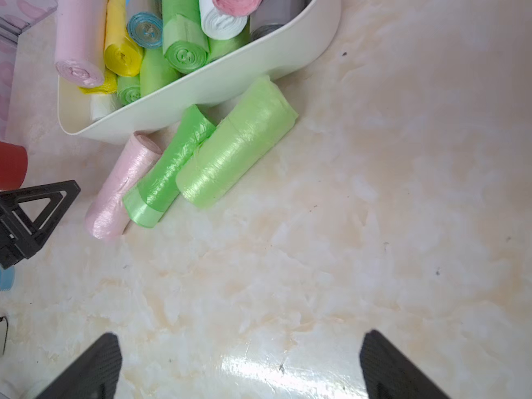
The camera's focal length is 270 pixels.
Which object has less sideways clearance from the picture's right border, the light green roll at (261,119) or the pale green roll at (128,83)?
the light green roll
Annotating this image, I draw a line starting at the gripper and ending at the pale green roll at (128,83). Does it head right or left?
left
